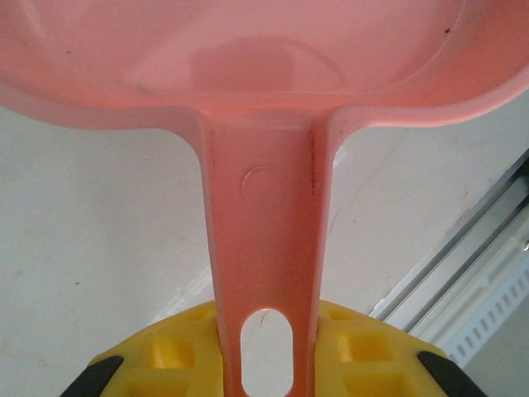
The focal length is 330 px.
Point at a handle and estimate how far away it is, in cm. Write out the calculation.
Location: (267, 161)
Opposite edges: (210, 254), (322, 253)
Size in pixels = sqrt((322 - 210)**2 + (254 - 253)**2) = 112 px
True size ~ 2.4 cm
Depth = focal length * true size / size in pixels = 330 * 2.4 / 112 = 7.1 cm
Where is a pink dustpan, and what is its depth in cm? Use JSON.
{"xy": [265, 84], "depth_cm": 9.2}
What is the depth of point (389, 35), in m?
0.092
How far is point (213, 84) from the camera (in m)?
0.091
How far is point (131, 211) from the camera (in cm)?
17.9
